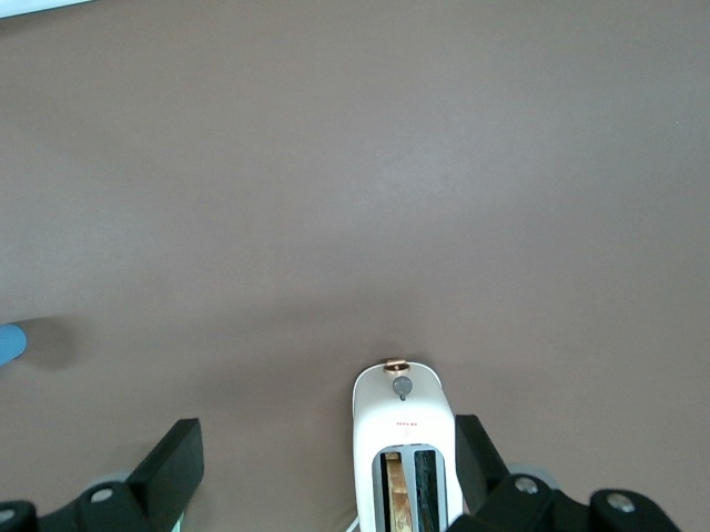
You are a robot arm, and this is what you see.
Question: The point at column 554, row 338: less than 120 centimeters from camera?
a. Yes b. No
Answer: a

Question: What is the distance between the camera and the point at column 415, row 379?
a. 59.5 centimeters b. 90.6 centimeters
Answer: a

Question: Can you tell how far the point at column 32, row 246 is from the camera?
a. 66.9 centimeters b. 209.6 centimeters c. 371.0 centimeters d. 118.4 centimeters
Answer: a

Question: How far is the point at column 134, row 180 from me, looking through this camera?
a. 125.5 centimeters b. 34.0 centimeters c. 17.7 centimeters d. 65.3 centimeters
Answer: d

